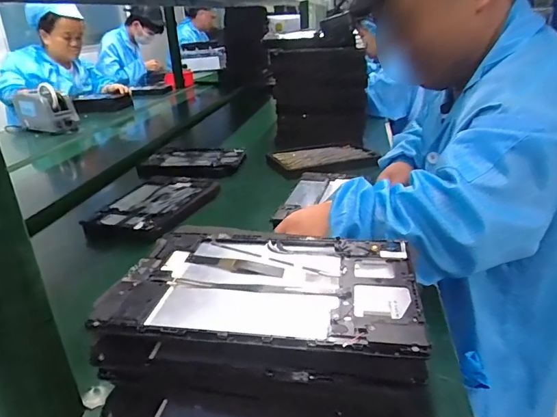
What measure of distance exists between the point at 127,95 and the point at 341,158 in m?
1.244

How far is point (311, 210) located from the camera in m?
0.527

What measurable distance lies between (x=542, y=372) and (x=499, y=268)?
194mm

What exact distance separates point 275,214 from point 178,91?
1764 mm

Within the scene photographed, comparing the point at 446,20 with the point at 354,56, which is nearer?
the point at 446,20

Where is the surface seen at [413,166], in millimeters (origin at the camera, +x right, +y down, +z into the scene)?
(246, -77, 763)

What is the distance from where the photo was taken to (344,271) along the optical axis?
351mm

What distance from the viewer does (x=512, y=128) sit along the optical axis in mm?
458

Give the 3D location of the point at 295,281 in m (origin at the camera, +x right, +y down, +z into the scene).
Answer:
(0.014, 0.060, 0.344)

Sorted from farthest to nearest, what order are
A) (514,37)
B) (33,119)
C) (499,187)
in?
(33,119) > (514,37) > (499,187)

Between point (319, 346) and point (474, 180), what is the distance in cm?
29.5

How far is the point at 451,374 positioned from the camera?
1.353ft

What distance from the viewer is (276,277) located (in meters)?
0.352

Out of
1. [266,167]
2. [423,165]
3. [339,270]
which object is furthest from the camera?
[266,167]

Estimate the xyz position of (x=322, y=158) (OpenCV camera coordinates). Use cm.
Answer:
(10.6, -12.1, 100.6)

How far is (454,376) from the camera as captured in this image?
0.413 metres

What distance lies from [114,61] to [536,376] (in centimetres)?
244.8

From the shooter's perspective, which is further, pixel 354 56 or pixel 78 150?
pixel 78 150

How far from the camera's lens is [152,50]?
8.226 ft

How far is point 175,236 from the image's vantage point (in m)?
0.428

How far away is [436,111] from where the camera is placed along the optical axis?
70.5cm

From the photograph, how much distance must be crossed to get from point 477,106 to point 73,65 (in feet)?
6.126

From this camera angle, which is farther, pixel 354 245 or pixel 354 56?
pixel 354 56
